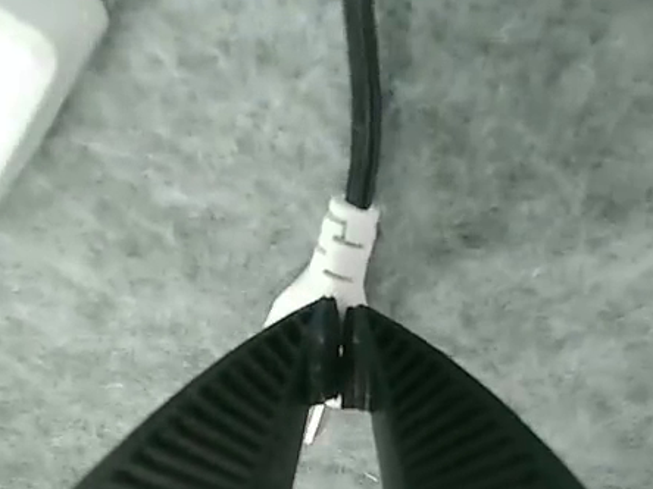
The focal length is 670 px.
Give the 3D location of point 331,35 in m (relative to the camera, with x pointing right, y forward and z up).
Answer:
(0.001, 0.118, 0.037)

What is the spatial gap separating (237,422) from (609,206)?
0.07 metres

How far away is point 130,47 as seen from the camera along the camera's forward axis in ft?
0.40

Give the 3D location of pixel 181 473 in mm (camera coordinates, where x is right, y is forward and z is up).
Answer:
(-19, 90, -30)

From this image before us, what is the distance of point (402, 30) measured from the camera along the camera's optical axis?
110 mm

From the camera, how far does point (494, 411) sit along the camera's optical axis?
0.10 meters

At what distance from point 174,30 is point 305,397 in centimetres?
6.9

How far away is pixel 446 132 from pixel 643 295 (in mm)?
54

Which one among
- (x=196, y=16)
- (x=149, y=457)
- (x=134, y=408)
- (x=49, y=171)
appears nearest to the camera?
(x=149, y=457)

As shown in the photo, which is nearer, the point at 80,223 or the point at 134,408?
the point at 80,223

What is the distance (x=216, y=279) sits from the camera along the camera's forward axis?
5.85 inches

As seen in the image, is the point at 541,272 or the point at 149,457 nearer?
the point at 149,457

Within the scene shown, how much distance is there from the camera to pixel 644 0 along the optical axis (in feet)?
0.33

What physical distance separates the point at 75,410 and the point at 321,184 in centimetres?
9.4

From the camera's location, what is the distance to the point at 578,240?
0.12 m

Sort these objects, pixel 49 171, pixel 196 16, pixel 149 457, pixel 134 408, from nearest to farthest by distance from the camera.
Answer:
1. pixel 149 457
2. pixel 196 16
3. pixel 49 171
4. pixel 134 408

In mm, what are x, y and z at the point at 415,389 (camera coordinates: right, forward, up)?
(14, 106, -23)

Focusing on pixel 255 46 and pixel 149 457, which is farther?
pixel 255 46

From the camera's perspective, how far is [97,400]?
0.577 ft

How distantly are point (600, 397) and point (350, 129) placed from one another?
0.09 m

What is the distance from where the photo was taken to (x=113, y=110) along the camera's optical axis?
130 mm

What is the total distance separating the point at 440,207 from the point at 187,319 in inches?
2.60

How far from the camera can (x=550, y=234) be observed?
0.12 metres
